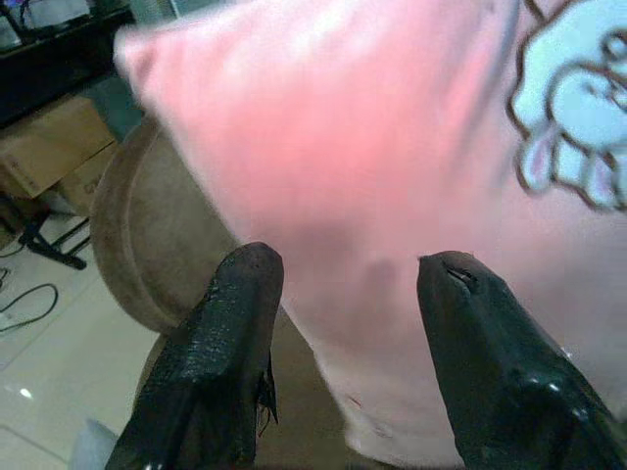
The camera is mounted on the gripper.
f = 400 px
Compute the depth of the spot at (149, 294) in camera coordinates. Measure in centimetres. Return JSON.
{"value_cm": 58.6}

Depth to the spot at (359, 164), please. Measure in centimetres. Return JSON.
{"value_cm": 16.0}

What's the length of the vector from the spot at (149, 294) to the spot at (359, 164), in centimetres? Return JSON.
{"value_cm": 51.3}

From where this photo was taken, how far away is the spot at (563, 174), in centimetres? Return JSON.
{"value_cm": 16.8}

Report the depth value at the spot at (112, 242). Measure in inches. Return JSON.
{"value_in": 22.2}

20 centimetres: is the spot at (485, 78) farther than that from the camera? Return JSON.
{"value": false}

